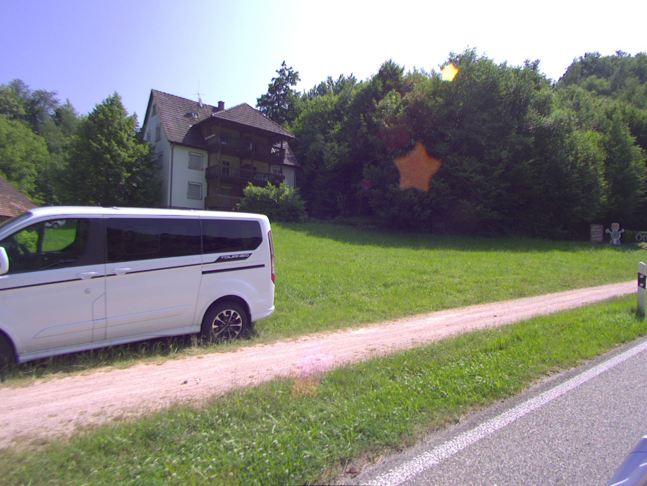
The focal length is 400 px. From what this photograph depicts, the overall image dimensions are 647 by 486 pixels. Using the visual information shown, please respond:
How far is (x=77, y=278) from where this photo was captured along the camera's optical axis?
502 centimetres

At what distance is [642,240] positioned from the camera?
33387mm

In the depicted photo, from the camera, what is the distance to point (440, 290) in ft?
35.2

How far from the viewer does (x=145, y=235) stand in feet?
17.9

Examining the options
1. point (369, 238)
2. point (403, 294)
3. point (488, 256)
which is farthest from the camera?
point (369, 238)

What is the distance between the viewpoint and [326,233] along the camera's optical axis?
28760mm

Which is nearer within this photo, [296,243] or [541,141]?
[296,243]

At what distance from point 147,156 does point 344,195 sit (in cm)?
1902

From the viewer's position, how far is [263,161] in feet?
144

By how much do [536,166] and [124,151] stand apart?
34.7 metres

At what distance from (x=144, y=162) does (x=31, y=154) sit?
2401cm

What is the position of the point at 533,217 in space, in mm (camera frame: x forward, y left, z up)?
(32077, -17055, 1966)

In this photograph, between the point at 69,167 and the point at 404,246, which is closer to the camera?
the point at 404,246

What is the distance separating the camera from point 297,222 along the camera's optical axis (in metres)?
33.9

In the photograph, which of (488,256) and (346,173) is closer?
(488,256)

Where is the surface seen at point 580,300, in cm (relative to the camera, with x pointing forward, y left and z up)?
(999, -651, -139)

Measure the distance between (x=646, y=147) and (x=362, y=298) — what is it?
4064 centimetres

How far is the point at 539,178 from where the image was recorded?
30.7 meters

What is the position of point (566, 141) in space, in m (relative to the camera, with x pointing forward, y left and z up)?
(32.90, -20.29, 8.13)

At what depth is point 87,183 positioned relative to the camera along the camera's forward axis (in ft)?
117

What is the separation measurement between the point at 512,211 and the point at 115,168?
36.8 meters

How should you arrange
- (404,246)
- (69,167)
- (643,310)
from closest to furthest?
(643,310) < (404,246) < (69,167)

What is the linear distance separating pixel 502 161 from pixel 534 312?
25804 millimetres
